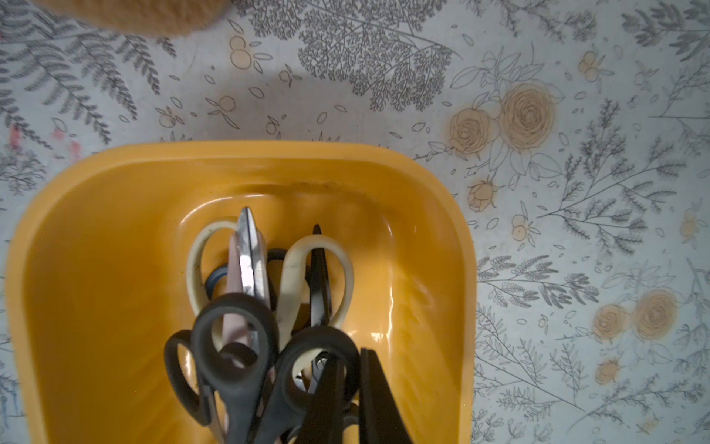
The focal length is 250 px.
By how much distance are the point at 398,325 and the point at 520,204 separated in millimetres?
112

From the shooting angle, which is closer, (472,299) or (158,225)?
(472,299)

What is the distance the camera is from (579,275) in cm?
18.1

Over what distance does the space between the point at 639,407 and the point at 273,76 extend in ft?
1.182

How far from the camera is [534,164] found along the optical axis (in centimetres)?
16.7

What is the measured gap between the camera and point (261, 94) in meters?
0.143

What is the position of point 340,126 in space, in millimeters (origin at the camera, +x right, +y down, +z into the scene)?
(-7, -53, 150)

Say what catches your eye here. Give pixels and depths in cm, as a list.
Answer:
- storage box (115,249): 10.7 cm

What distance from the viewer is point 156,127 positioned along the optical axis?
0.138 meters

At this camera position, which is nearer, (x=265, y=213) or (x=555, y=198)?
(x=265, y=213)

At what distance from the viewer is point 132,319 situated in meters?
0.120

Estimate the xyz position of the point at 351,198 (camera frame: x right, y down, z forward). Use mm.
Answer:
(0, -13, 151)

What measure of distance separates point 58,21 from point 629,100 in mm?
343

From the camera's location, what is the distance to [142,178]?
0.296 ft

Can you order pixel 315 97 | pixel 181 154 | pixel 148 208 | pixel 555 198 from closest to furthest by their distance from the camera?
pixel 181 154 < pixel 148 208 < pixel 315 97 < pixel 555 198

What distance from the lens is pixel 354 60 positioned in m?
0.146

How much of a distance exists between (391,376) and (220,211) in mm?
147

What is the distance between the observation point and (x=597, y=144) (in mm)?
170
